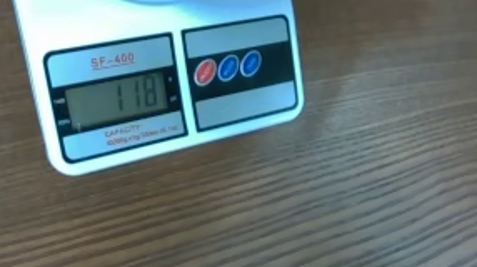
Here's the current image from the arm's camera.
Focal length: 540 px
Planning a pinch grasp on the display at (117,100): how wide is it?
The width across the display at (117,100) works out to 2.1 centimetres.
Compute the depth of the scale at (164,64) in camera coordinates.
The depth of the scale at (164,64) is 28.3 centimetres.
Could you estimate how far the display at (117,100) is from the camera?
Measured from the camera, the display at (117,100) is 27.4 centimetres away.
